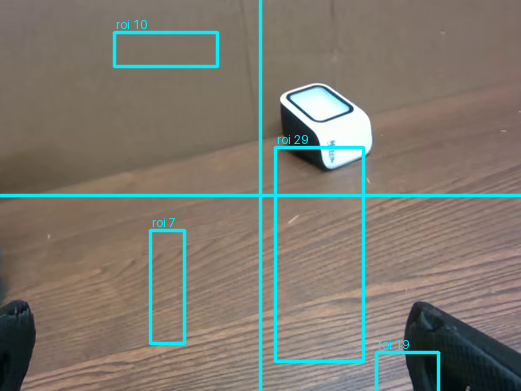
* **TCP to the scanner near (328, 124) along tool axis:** 16 inches
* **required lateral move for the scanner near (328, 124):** Right
